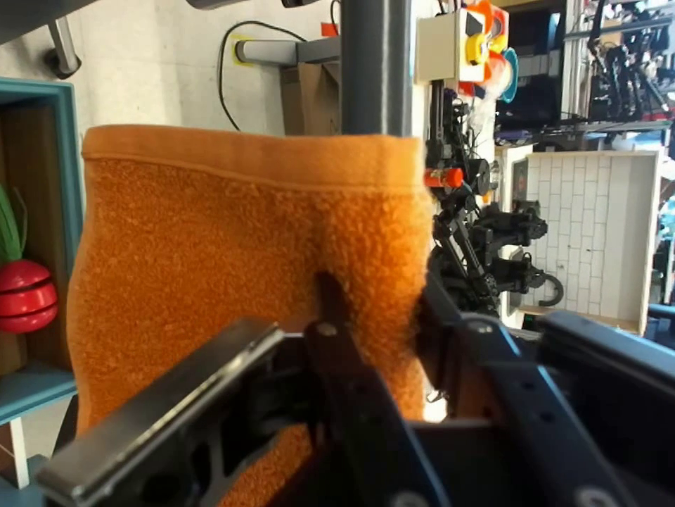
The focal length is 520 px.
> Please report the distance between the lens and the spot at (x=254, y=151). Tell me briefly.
Looks like 15.4 centimetres.
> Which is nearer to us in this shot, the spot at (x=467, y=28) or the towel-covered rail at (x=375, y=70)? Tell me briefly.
The towel-covered rail at (x=375, y=70), I think.
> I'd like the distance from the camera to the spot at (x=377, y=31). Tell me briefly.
The depth is 14.1 centimetres.
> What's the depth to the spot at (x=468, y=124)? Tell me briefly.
I'd say 111.1 centimetres.
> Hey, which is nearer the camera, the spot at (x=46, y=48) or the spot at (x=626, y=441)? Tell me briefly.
I'd say the spot at (x=626, y=441).
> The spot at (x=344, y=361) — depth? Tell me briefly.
The camera is 10.6 centimetres from the spot at (x=344, y=361).
